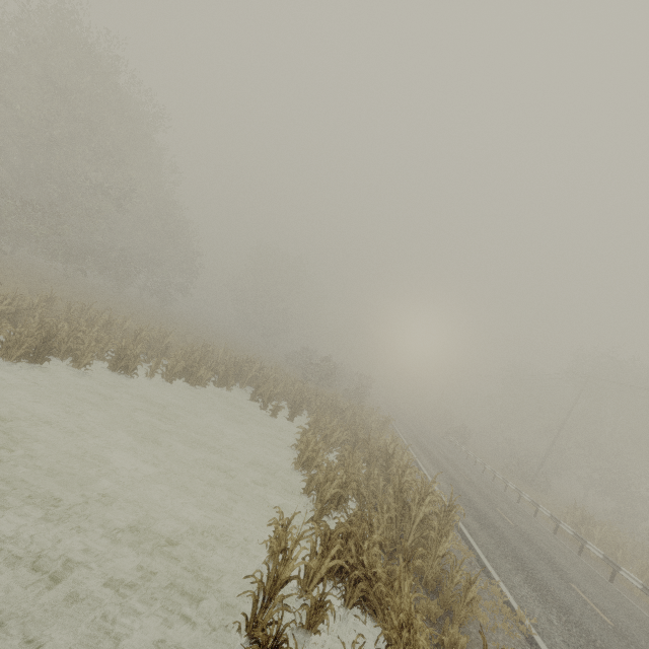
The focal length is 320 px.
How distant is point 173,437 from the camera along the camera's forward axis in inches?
449

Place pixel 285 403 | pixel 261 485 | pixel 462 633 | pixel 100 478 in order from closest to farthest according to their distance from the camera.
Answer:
pixel 462 633
pixel 100 478
pixel 261 485
pixel 285 403

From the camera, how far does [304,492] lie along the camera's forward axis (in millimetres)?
10297

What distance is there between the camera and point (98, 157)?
73.5ft

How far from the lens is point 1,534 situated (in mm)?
5391

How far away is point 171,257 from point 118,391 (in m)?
26.6

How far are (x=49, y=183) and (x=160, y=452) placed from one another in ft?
74.4

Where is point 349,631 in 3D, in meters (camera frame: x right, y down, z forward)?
(0.50, 6.14, 6.50)

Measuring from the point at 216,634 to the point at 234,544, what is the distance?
2261 millimetres

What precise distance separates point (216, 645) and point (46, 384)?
10.1 m

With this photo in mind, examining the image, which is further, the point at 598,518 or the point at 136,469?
the point at 598,518

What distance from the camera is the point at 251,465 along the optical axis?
39.2ft

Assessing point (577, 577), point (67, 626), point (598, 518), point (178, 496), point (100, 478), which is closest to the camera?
point (67, 626)

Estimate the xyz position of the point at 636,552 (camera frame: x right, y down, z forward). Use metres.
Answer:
(18.38, 13.42, 19.12)

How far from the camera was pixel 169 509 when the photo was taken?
776cm

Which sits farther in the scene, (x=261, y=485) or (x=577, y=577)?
(x=577, y=577)

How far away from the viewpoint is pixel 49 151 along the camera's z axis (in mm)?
20422

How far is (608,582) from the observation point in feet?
45.0

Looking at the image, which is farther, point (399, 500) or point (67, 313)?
point (67, 313)

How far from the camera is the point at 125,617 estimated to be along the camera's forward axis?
4992 millimetres
